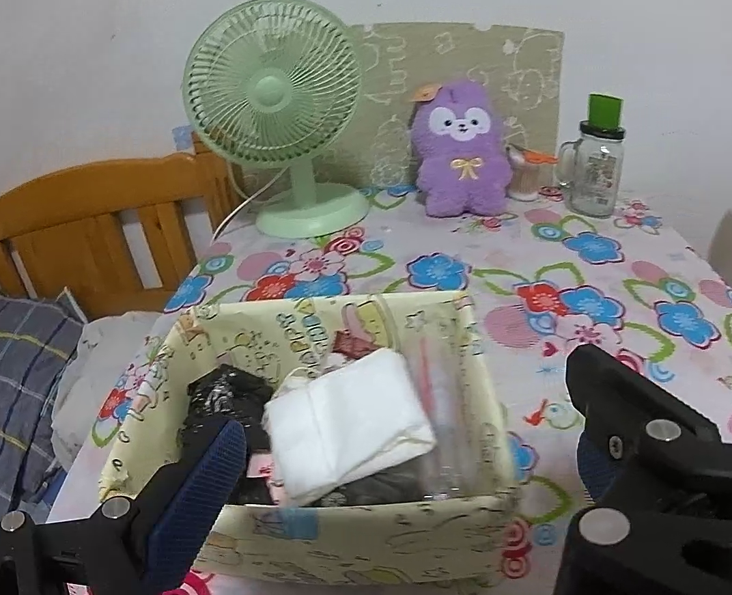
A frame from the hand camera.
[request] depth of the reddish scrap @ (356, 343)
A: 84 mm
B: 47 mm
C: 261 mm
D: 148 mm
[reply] C
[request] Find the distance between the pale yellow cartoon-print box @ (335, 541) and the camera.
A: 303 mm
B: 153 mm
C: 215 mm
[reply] B
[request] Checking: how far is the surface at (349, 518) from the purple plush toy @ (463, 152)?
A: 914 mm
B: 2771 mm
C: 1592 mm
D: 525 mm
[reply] D
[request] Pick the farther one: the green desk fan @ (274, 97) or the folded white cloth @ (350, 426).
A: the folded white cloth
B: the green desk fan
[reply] B
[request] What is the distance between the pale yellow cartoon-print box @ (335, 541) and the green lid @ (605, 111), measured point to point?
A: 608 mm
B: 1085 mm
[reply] A
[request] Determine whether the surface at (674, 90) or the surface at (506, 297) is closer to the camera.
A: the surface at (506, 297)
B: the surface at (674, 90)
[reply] A
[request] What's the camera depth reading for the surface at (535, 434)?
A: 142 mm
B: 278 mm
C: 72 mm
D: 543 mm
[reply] B
